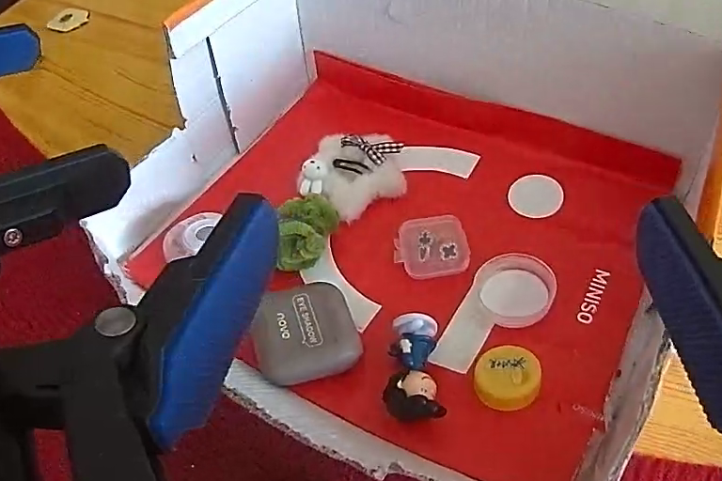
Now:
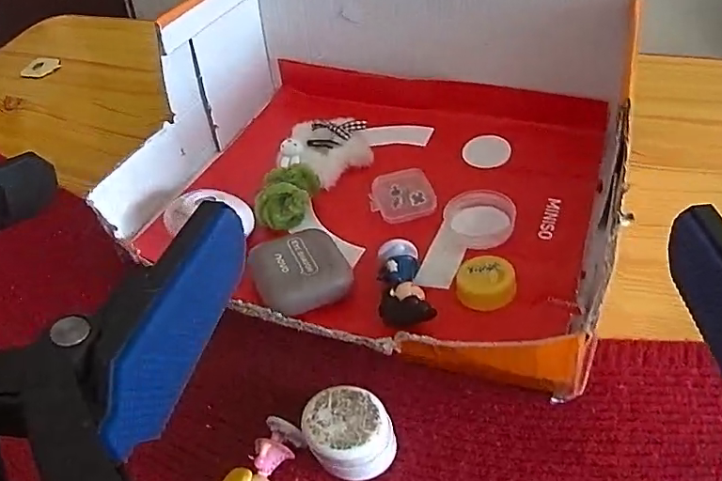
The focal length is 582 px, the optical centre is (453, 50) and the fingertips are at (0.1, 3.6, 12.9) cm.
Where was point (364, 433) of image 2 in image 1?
out of view
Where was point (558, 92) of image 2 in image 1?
[627, 138]
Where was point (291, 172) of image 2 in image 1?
[309, 206]
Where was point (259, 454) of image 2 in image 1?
out of view
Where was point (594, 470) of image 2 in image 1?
out of view
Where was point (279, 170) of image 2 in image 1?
[296, 200]
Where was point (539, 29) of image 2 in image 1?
[614, 65]
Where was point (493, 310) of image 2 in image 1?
[510, 411]
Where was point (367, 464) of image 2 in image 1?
out of view
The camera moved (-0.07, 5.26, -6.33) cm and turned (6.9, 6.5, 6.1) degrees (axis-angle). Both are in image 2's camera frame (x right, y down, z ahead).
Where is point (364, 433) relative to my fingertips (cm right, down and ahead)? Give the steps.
Same point in image 1: out of view, so can't triangulate
Estimated depth ~ 18.5 cm
Right of the camera ~ -3.4 cm
Down from the camera ~ 14.6 cm
Offset = (right, down, depth) - fingertips = (-3.4, 14.6, 18.5) - (0.1, 3.6, 12.9) = (-3.5, 11.0, 5.6) cm
Between the fingers? no
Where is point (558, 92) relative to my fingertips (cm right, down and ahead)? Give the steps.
Same point in image 1: (627, 138)
Lens distortion: small
Corrected for the turn = (627, 138) rotated by (-6.9, -6.5, -6.1) degrees = (572, 192)
Parallax in y = 192 - 92 = 100 px
Pixels from centre = 192 - 50 = 142 px
Depth = (focal length * move down - pixels from centre * move ahead) / parallax = (582 * 5.26 - 142 * (-6.33)) / 100 = (3061.32 - (-898.86)) / 100 = 3960.18 / 100 = 39.6 cm
Right of the camera ~ 7.3 cm
Down from the camera ~ 2.9 cm
Offset = (right, down, depth) - fingertips = (7.3, 2.9, 39.6) - (0.1, 3.6, 12.9) = (7.2, -0.7, 26.7) cm
Between the fingers? no
